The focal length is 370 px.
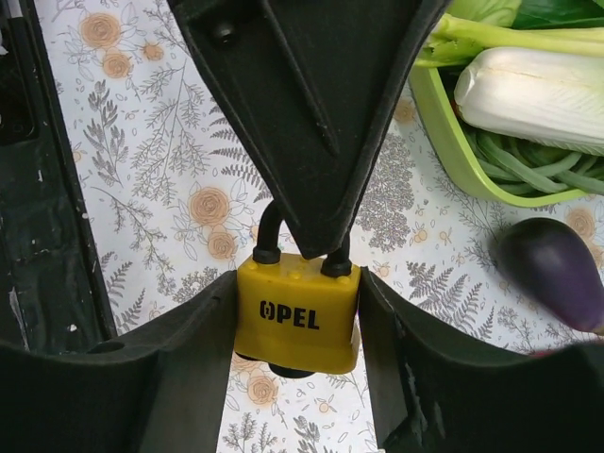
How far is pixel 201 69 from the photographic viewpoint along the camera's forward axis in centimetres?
10.1

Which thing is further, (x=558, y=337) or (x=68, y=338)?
(x=558, y=337)

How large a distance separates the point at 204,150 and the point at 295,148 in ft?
0.956

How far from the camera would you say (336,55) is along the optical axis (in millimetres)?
100

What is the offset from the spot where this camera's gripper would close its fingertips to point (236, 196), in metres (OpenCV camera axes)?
(-0.066, -0.054, 0.229)

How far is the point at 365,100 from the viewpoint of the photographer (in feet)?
0.339

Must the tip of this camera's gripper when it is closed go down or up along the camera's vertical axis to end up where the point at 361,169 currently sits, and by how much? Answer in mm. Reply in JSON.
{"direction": "up", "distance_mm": 37}

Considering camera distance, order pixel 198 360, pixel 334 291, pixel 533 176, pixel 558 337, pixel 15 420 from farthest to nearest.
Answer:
pixel 558 337, pixel 533 176, pixel 334 291, pixel 198 360, pixel 15 420

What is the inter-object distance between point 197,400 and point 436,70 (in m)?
0.344

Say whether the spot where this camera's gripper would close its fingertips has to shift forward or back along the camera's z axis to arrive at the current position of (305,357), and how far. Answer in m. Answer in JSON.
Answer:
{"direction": "back", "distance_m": 0.019}

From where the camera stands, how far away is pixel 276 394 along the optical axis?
1.184 ft

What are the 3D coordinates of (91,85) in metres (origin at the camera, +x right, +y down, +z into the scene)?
(-0.214, -0.147, 0.371)

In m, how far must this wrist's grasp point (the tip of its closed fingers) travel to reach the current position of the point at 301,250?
0.028

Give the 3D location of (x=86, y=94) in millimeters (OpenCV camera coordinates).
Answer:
(-217, -137, 369)

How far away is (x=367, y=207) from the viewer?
398 mm

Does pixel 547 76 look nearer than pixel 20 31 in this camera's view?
Yes

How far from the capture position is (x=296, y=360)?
13.1 cm

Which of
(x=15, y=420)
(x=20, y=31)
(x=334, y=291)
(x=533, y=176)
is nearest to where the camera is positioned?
(x=15, y=420)

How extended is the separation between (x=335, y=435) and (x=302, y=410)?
4.2 centimetres

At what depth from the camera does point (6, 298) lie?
0.336m

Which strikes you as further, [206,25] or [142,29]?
[142,29]

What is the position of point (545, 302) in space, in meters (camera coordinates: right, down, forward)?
(0.244, 0.072, 0.367)

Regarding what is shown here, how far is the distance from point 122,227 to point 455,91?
0.338 meters

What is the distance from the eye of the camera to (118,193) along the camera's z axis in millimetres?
362

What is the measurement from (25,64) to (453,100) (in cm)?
42.2

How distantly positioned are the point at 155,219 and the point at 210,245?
60 mm

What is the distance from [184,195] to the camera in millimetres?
371
